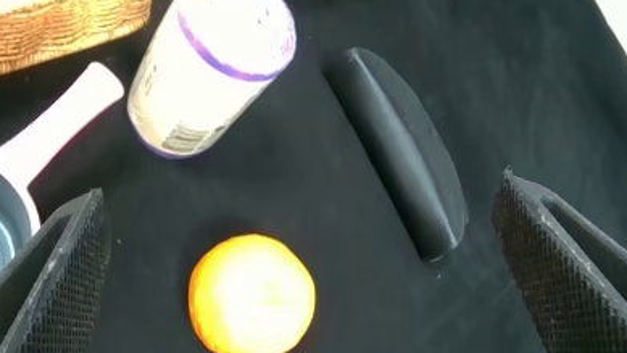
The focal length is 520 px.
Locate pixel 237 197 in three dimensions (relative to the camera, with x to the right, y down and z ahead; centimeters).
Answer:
(-5.2, 1.4, 34.7)

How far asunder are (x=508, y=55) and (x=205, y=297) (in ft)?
1.461

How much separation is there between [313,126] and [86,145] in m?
0.169

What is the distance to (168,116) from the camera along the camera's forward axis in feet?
0.965

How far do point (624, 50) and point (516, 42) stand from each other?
227 mm

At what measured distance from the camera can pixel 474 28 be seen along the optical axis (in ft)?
1.863

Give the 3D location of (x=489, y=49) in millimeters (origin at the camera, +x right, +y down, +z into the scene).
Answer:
(179, -130, 571)

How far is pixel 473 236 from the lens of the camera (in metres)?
0.461

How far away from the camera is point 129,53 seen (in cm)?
34.4

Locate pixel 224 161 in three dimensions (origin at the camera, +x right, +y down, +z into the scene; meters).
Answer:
(-0.061, -0.010, 0.351)

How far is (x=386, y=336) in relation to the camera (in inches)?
14.72

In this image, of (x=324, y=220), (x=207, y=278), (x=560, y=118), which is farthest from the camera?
(x=560, y=118)

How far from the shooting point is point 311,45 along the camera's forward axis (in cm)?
43.0

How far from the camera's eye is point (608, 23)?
28.96 inches

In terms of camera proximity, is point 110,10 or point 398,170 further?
point 398,170

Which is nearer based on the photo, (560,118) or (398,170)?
(398,170)

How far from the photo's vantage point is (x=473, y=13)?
22.62 inches

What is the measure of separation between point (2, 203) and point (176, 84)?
10.8 cm

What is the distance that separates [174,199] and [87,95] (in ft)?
0.301

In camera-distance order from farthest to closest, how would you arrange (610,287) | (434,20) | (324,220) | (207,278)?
(434,20)
(324,220)
(207,278)
(610,287)

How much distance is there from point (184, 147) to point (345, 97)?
15.0 centimetres

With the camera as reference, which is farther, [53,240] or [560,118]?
[560,118]

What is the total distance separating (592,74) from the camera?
0.666 metres
